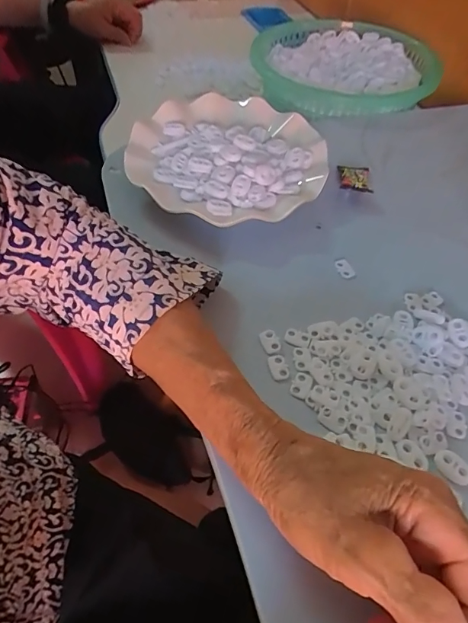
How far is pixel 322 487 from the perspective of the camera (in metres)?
0.185

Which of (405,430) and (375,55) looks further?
(375,55)

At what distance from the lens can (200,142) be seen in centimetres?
41.8

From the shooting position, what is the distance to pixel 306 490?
0.607 ft

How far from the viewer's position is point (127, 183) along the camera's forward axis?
0.380 m

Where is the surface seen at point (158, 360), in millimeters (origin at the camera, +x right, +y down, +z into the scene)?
(-45, 29, 256)

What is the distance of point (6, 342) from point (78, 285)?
1.092 m

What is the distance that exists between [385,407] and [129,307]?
0.177 meters

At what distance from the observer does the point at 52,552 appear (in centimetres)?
34.7

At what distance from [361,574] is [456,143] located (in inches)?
18.55

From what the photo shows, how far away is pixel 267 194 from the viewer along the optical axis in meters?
0.377

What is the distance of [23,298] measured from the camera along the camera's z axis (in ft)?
0.970

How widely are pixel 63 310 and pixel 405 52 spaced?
1.997 ft

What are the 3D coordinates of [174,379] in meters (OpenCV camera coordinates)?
(-0.035, 0.040, 0.251)

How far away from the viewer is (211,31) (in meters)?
0.943

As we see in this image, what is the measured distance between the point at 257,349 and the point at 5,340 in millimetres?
1127

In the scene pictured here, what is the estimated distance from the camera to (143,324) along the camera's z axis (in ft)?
0.848

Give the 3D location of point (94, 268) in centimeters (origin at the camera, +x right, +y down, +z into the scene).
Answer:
(-9.1, -2.8, 28.0)

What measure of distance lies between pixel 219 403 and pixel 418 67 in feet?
1.922

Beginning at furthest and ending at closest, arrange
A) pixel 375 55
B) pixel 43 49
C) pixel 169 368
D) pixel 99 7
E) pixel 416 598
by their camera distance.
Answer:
1. pixel 43 49
2. pixel 99 7
3. pixel 375 55
4. pixel 169 368
5. pixel 416 598

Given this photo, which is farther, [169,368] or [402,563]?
[169,368]

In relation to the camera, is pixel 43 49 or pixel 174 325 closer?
pixel 174 325

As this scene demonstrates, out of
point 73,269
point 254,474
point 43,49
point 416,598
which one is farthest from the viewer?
point 43,49
